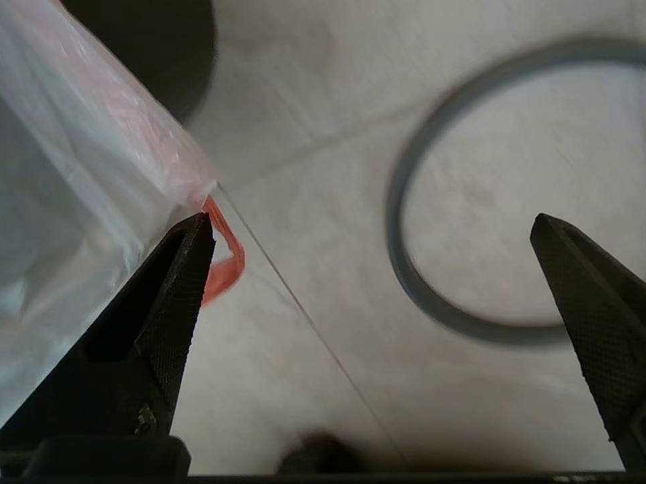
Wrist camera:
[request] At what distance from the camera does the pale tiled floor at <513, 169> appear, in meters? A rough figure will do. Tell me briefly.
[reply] Approximately 0.31 m.
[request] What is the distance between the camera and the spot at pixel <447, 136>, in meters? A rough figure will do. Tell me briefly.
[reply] 0.31 m from the camera.
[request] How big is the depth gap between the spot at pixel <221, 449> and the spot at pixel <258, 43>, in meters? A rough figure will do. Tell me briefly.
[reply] By about 0.27 m.
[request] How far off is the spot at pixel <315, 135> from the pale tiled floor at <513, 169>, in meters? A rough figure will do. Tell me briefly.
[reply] approx 0.15 m
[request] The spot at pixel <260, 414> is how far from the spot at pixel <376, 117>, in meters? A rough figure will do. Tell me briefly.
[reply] Around 0.37 m.
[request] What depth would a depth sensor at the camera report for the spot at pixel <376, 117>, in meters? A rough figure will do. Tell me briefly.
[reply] About 0.31 m from the camera.
